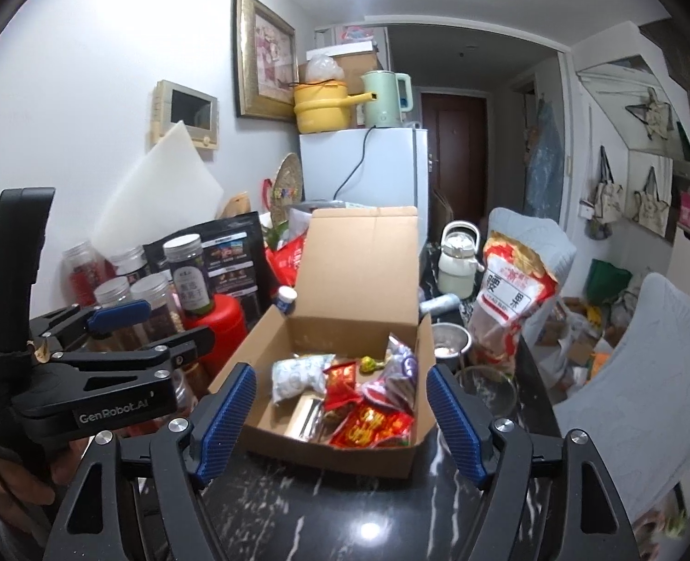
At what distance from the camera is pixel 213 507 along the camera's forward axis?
248 mm

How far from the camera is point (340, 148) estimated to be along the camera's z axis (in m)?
1.025

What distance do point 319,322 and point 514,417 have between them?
37.3 centimetres

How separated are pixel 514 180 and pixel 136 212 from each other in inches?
135.23

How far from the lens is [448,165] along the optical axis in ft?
11.253

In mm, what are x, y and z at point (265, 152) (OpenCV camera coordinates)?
(-290, -474, 942)

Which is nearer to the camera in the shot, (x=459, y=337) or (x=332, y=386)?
(x=332, y=386)

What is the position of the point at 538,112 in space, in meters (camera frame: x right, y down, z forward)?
(1.559, -1.368, 1.581)

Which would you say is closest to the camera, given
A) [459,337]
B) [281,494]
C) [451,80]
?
[281,494]

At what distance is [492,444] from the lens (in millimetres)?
72

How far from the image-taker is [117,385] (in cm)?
8.0

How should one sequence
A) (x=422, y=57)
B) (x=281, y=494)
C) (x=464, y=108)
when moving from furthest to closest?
(x=464, y=108) > (x=422, y=57) > (x=281, y=494)

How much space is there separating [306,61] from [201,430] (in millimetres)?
1437

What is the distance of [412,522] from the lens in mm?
235

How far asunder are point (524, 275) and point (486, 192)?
12.001 ft

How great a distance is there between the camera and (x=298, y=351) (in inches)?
20.78

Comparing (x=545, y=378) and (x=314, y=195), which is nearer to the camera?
(x=314, y=195)

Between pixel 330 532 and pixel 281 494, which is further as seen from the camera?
pixel 281 494

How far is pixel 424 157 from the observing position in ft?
3.255

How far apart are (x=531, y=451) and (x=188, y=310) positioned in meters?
0.431

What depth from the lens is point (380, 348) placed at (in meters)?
0.495

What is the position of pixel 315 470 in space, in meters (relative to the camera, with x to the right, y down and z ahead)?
(-0.038, 0.252, 0.314)

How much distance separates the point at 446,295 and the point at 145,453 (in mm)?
670
